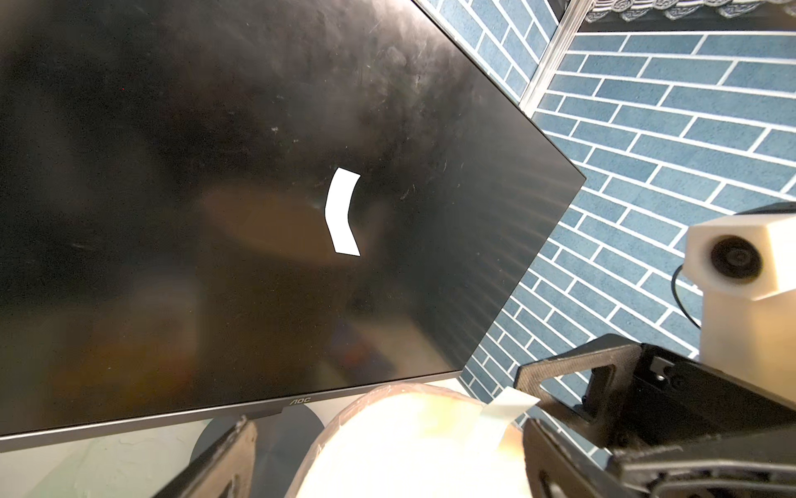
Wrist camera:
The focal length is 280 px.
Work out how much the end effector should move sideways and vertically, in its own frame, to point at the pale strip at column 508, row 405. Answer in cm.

6.3cm to the right, 3.9cm down

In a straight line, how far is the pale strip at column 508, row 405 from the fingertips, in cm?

8.3cm

